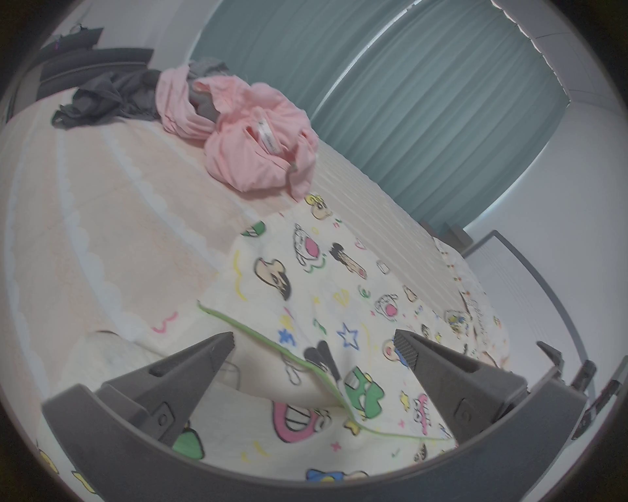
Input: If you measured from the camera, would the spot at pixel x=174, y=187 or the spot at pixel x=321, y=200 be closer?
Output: spot at pixel x=174, y=187
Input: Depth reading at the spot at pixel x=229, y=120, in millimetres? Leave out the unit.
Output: 181
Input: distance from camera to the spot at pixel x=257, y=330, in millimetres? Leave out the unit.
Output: 91
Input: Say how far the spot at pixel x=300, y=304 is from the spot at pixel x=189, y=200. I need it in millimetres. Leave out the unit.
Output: 150
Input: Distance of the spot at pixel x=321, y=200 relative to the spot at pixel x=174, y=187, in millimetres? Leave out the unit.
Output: 195
